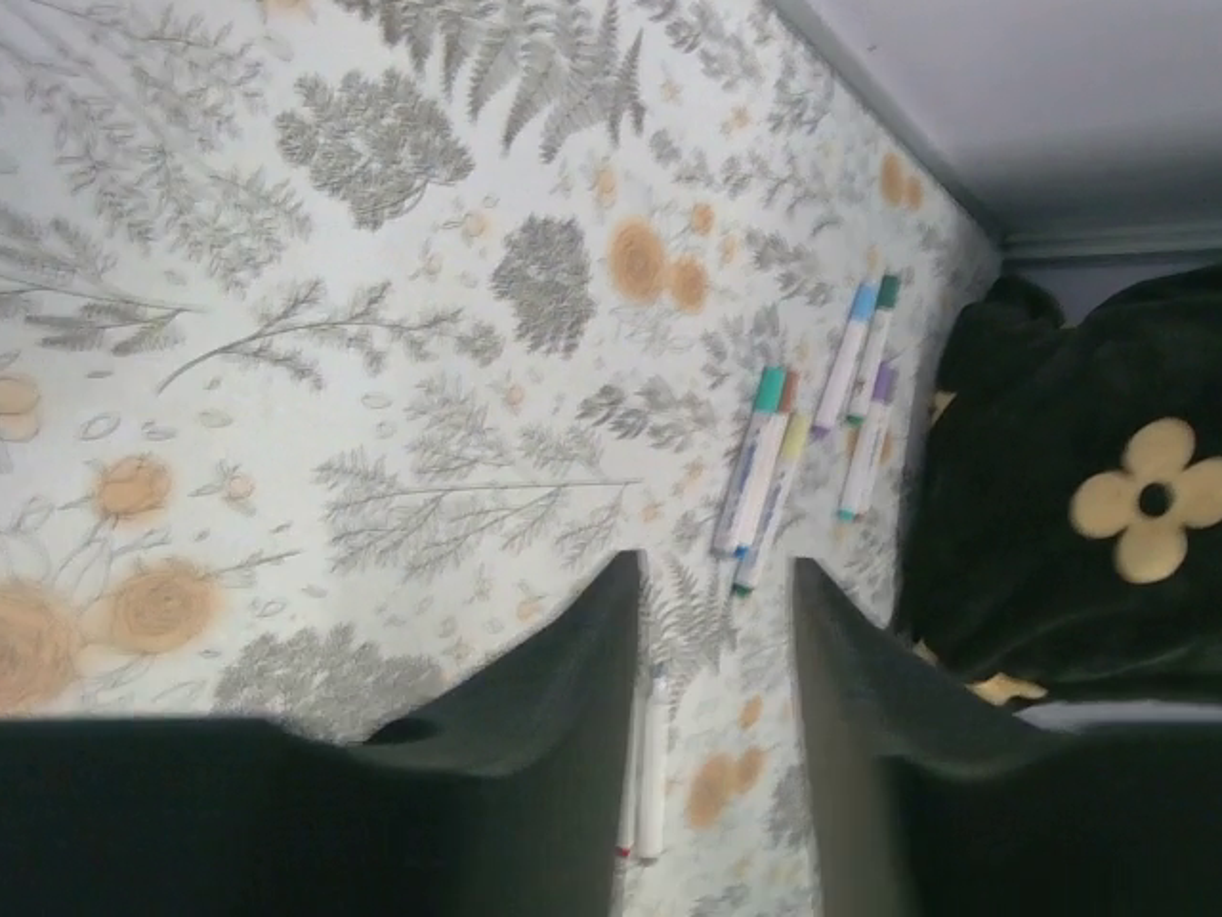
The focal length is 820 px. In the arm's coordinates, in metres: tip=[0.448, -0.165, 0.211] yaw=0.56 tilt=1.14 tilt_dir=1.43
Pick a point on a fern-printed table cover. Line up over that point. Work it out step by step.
Fern-printed table cover: at (382, 258)
Where the gripper would land: (219, 486)
Offset right in the picture: about 0.059 m
Offset up in the picture: about 0.079 m
Picture right, in the arm's axes = (cos(yaw), sin(yaw)) = (cos(0.56), sin(0.56)) = (0.847, 0.531)
Picture up, in the arm's axes = (-sin(yaw), cos(yaw)) = (-0.531, 0.847)
Move = offset right * picture right + offset up * picture up = 0.059 * (0.847, 0.531) + 0.079 * (-0.531, 0.847) = (0.008, 0.098) m
Target = tip + move = (0.448, -0.165) + (0.008, 0.098) = (0.456, -0.067) m
Length of the move = sqrt(0.008^2 + 0.098^2) = 0.098 m
Lined up to begin with (within 0.02 m)? 0.098 >= 0.02, so no
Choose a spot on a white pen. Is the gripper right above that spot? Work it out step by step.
White pen: at (839, 383)
Where the gripper would land: (219, 486)
Offset right in the picture: about 0.387 m
Offset up in the picture: about 0.034 m
Picture right, in the arm's axes = (cos(yaw), sin(yaw)) = (cos(0.56), sin(0.56)) = (0.847, 0.531)
Picture up, in the arm's axes = (-sin(yaw), cos(yaw)) = (-0.531, 0.847)
Move = offset right * picture right + offset up * picture up = 0.387 * (0.847, 0.531) + 0.034 * (-0.531, 0.847) = (0.310, 0.234) m
Target = tip + move = (0.448, -0.165) + (0.310, 0.234) = (0.758, 0.069) m
Length of the move = sqrt(0.310^2 + 0.234^2) = 0.388 m
Lined up (within 0.02 m)? 0.388 >= 0.02, so no
